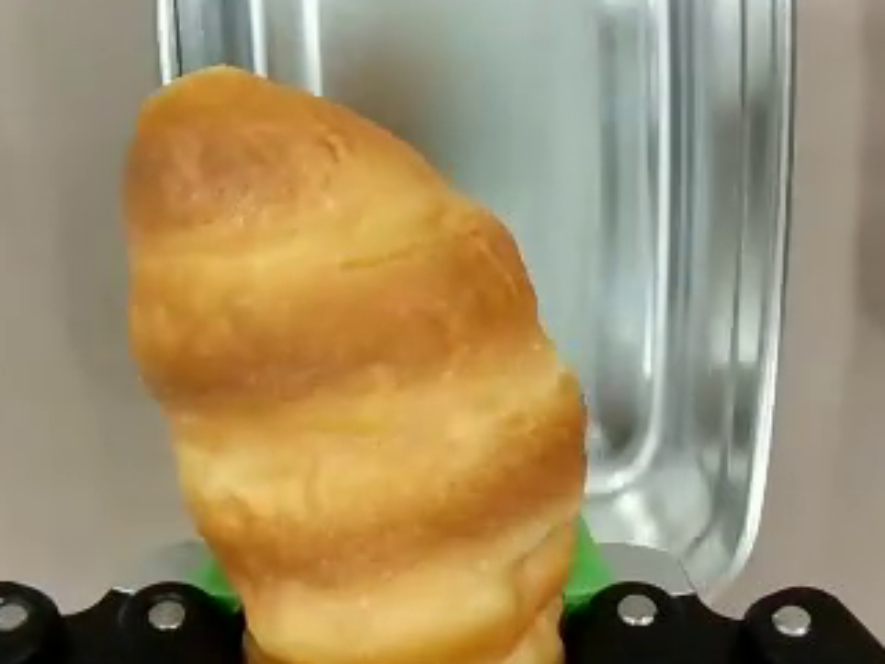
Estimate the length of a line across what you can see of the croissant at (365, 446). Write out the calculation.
True size ≈ 4.3 cm
Edge pixels: (184, 501), (578, 383)
Size in the image = √((578 - 184)² + (501 - 383)²) = 411 px
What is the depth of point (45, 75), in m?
0.243
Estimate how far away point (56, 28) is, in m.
0.241
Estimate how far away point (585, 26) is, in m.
0.246
